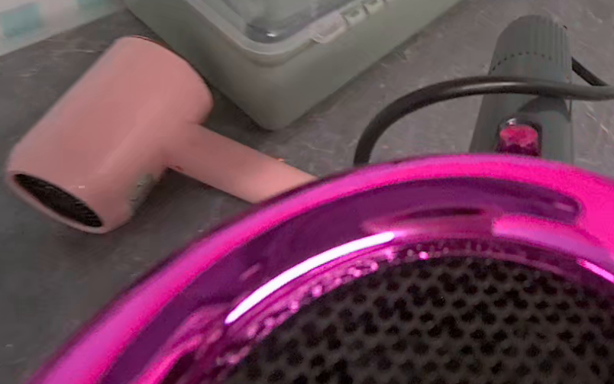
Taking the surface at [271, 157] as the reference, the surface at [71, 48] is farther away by 9 centimetres.
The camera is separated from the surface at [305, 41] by 36 centimetres.
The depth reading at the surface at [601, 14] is 56 centimetres.
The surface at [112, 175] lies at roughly 37 centimetres from the camera.
